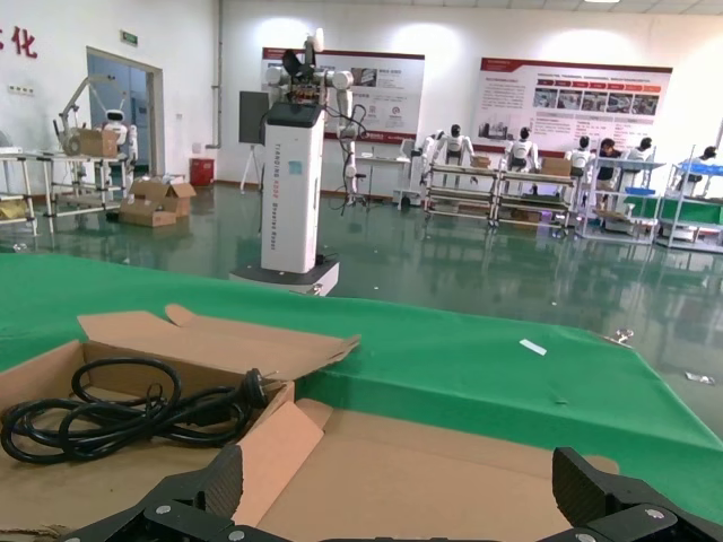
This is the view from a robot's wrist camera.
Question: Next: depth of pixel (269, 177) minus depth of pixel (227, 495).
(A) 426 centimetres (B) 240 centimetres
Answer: (B) 240 centimetres

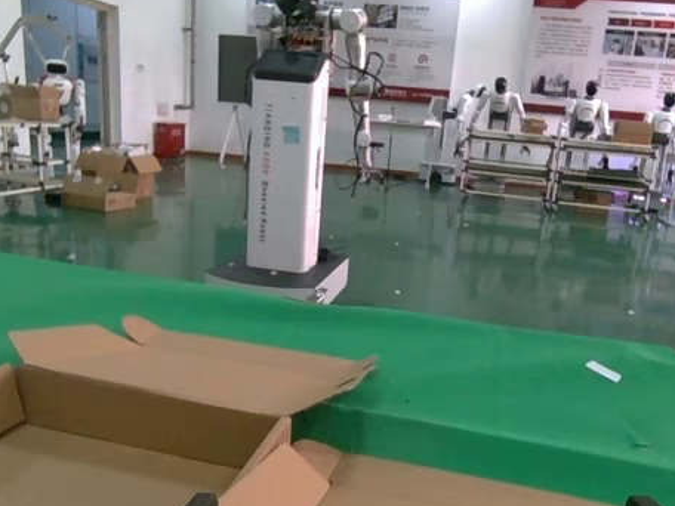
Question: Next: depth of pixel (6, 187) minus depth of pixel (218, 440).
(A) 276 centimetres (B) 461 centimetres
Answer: (B) 461 centimetres

